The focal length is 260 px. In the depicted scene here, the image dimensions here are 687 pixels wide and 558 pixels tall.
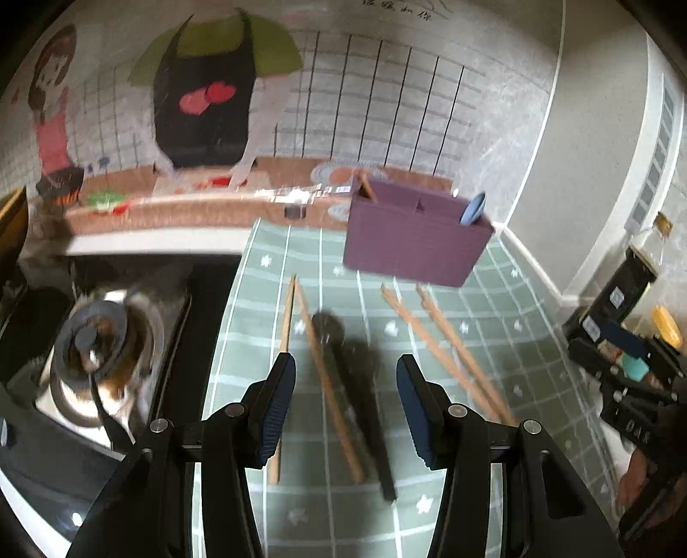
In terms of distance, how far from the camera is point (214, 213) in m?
0.370

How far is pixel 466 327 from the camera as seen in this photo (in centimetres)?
30.6

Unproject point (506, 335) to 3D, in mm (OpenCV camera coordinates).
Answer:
(217, 61, 305)

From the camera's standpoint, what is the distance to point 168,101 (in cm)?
24.0

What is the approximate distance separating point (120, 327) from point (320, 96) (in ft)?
1.180

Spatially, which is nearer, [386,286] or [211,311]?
[211,311]

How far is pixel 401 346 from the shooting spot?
0.274 meters

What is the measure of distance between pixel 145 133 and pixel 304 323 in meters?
0.381

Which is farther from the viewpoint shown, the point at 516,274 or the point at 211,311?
the point at 516,274

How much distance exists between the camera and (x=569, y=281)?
11.27 inches

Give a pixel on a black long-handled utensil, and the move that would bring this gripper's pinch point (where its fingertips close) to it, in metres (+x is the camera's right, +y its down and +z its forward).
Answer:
(357,386), offset (0.012, 0.055, 0.104)

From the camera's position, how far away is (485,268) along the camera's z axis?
0.399 meters

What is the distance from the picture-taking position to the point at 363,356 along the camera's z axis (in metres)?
0.259

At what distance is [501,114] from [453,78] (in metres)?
0.101

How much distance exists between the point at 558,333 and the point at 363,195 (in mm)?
343

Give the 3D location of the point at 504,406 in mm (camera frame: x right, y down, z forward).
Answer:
(170, 124, 224)

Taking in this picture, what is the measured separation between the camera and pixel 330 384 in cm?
23.3

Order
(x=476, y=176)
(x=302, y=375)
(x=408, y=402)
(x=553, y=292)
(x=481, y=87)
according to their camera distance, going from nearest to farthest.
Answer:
(x=408, y=402)
(x=302, y=375)
(x=481, y=87)
(x=553, y=292)
(x=476, y=176)
